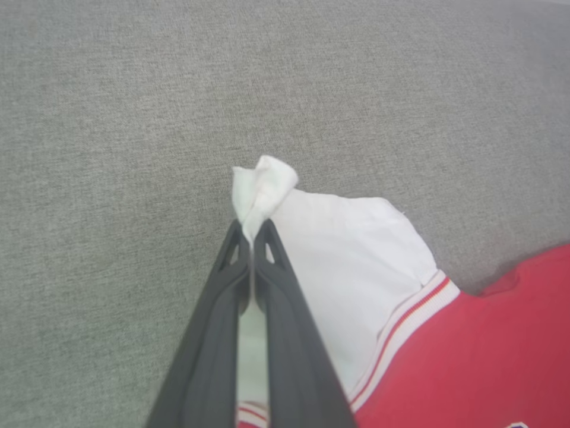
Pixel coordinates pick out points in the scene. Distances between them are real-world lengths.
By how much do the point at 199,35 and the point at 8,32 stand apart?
0.392 ft

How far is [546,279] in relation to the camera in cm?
21.4

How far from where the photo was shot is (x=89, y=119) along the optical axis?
15.7 centimetres

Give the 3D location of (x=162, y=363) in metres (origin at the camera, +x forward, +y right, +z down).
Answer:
(0.141, -0.061, 0.074)

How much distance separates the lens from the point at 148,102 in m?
0.169

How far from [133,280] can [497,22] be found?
38.8 centimetres

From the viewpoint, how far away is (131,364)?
0.137 meters

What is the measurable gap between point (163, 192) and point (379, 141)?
14.5 centimetres

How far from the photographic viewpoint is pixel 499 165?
23.2cm

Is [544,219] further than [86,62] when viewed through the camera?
Yes

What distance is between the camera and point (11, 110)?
0.147 metres

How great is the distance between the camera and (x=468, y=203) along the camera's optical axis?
21.4 centimetres

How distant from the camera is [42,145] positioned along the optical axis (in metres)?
0.146

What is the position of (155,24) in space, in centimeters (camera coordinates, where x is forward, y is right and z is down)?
(18.6, -8.8, -13.0)

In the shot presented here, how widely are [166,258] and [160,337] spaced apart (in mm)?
39

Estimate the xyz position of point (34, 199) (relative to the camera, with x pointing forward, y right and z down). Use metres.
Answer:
(0.139, -0.130, -0.007)

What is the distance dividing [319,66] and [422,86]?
0.278ft

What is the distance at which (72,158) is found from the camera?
0.149 m

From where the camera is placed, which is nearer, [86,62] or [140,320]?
[140,320]

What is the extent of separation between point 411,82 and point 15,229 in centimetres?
27.4

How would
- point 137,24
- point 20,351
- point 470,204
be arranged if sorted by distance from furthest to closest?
point 470,204
point 137,24
point 20,351

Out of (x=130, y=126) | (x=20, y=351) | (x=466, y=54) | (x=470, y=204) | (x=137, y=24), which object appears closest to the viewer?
(x=20, y=351)

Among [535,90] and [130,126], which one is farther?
[535,90]
